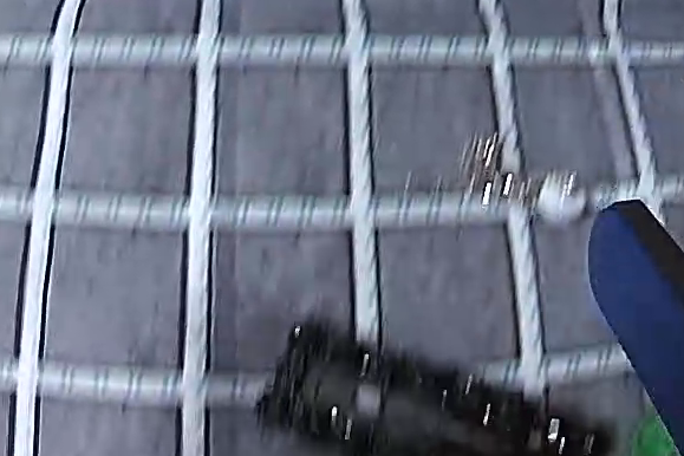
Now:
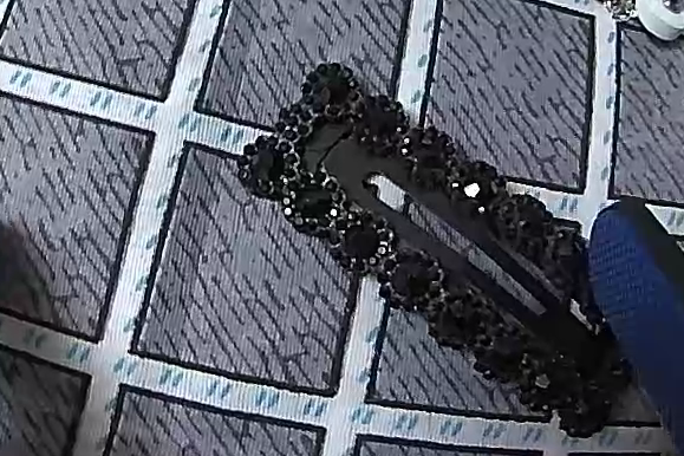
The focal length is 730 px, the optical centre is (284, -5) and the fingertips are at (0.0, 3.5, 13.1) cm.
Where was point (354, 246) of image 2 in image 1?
[354, 441]
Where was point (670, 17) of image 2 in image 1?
[570, 204]
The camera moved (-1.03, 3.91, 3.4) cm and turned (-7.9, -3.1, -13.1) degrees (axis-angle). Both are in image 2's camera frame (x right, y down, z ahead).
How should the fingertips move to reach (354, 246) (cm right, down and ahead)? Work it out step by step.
Match in image 1: (354, 441)
Lens distortion: too large to triangulate
Estimated depth ≈ 11.7 cm
Right of the camera ≈ 1.2 cm
Down from the camera ≈ 4.2 cm
From the fingertips = (right, down, depth) − fingertips = (1.2, 4.2, 11.7) − (0.0, 3.5, 13.1) = (1.2, 0.7, -1.4) cm
Between the fingers? yes
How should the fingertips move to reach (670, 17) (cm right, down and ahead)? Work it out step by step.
Match in image 1: (570, 204)
Lens distortion: too large to triangulate
Estimated depth ≈ 13.7 cm
Right of the camera ≈ 8.0 cm
Down from the camera ≈ 0.4 cm
From the fingertips = (right, down, depth) − fingertips = (8.0, 0.4, 13.7) − (0.0, 3.5, 13.1) = (8.0, -3.1, 0.6) cm
Between the fingers? no
